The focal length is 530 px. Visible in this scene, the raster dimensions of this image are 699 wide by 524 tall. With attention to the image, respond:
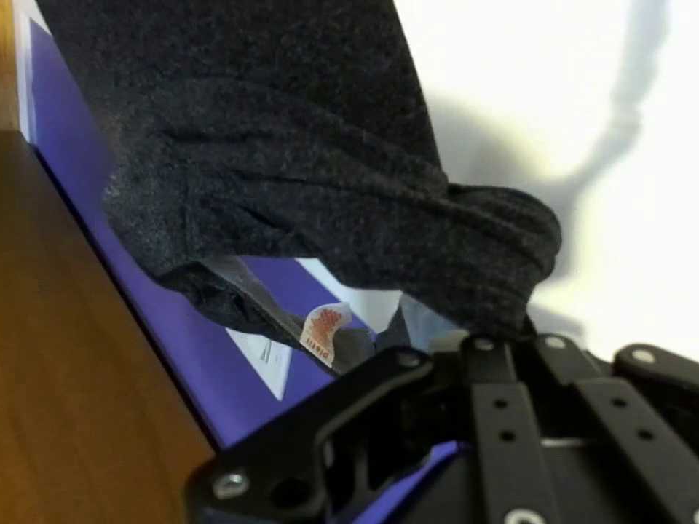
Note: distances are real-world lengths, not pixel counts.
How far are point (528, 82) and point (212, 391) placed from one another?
53.6 cm

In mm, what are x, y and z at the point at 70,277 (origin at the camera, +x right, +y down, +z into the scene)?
(-452, 26, 913)

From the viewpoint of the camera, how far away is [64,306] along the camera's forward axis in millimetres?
839

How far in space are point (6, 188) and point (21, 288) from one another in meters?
0.41

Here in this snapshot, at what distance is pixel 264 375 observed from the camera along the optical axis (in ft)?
1.78

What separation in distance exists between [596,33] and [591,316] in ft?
0.44

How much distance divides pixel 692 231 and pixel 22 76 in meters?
1.58

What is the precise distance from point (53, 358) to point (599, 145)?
724mm

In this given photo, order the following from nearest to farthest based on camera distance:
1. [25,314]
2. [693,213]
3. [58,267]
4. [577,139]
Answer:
1. [693,213]
2. [577,139]
3. [25,314]
4. [58,267]

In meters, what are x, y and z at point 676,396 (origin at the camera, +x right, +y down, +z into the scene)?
(0.068, 0.028, 0.106)

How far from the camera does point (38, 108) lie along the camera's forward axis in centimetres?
136.8

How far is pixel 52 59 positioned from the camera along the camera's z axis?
116.2cm

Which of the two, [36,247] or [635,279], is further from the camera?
[36,247]

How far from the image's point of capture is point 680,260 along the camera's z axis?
0.726ft

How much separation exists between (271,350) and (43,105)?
3.634ft

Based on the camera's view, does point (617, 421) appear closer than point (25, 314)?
Yes

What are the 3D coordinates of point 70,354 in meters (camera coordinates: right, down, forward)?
(-0.370, 0.123, 0.743)

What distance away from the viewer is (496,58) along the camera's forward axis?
28.0cm

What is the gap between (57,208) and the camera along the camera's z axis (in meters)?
1.14

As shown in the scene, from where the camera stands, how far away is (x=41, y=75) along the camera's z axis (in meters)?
1.28

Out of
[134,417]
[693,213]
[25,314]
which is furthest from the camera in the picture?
[25,314]

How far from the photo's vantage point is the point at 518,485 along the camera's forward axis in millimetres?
74

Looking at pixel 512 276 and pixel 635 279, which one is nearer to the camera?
pixel 512 276
